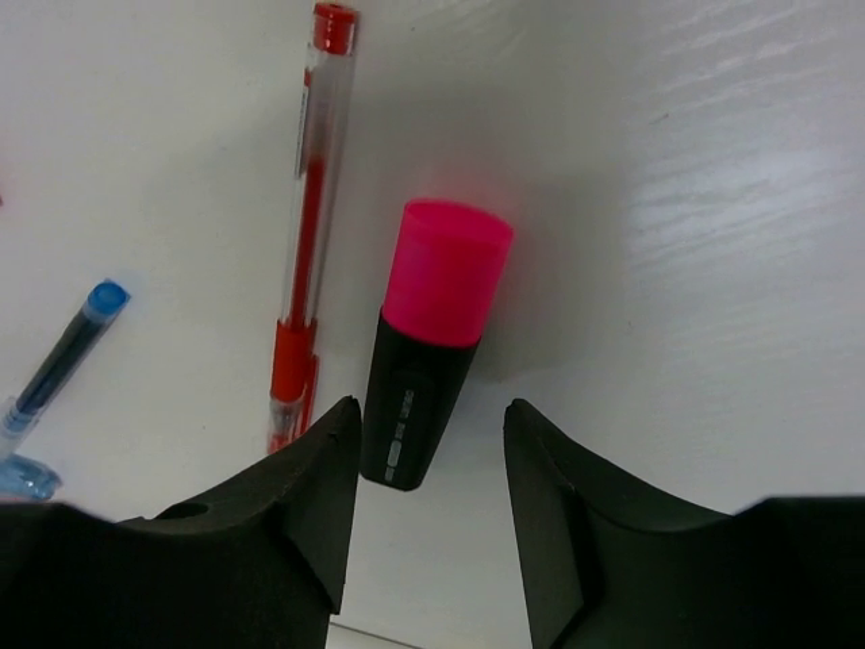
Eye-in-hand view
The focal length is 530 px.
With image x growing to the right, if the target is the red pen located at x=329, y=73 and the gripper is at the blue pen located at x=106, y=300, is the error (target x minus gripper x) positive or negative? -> positive
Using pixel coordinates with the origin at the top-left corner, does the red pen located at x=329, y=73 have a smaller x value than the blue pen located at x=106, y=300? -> no
